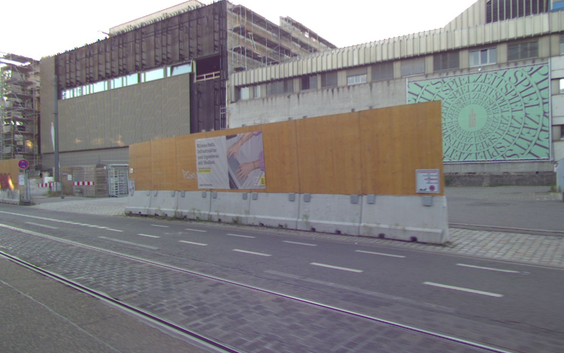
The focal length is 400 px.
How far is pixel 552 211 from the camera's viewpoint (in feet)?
40.0

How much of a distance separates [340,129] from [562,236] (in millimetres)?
5591

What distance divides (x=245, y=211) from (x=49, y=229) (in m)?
6.05

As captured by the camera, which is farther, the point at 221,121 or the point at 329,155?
the point at 221,121

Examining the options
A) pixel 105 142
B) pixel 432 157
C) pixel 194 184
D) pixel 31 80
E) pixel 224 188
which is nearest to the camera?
pixel 432 157

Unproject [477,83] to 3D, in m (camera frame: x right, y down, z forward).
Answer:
(14.08, -6.48, 28.19)

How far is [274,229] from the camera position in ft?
37.4

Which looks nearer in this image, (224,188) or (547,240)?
(547,240)

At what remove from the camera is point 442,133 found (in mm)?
8257

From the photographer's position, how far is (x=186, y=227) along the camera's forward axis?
12.8 metres

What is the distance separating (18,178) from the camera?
2652cm

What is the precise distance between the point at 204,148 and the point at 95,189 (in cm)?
2099

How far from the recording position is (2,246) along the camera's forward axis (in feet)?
30.1

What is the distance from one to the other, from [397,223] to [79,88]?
5828 cm

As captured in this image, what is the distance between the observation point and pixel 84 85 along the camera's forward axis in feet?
183

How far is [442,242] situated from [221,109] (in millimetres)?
34574

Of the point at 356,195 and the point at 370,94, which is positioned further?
the point at 370,94

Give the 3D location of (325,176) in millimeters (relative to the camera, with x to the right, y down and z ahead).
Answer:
(1144, 1, 10397)

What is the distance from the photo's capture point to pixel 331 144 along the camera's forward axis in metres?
10.2

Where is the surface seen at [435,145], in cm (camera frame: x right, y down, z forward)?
(328, -64, 841)

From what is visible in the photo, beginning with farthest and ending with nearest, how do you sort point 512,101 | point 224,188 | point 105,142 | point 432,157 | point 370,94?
point 105,142
point 370,94
point 512,101
point 224,188
point 432,157

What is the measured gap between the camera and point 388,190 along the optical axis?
921 cm

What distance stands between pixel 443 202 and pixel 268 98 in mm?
31703
